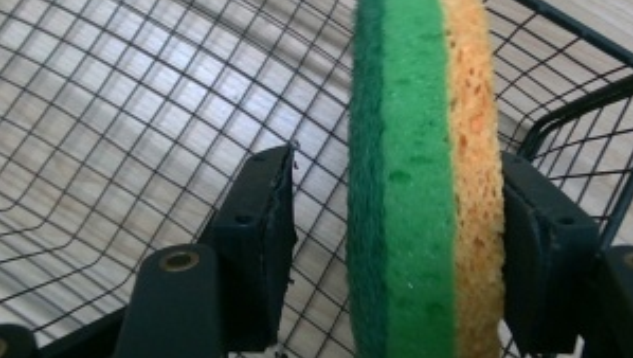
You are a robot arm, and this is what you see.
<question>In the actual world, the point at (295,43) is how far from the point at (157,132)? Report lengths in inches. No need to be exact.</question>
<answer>3 in or so.</answer>
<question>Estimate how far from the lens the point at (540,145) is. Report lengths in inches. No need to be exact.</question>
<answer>It's about 7 in away.</answer>
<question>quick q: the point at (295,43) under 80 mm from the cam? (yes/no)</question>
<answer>No.</answer>
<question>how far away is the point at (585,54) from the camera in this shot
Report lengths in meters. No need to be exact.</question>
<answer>Approximately 0.18 m.</answer>
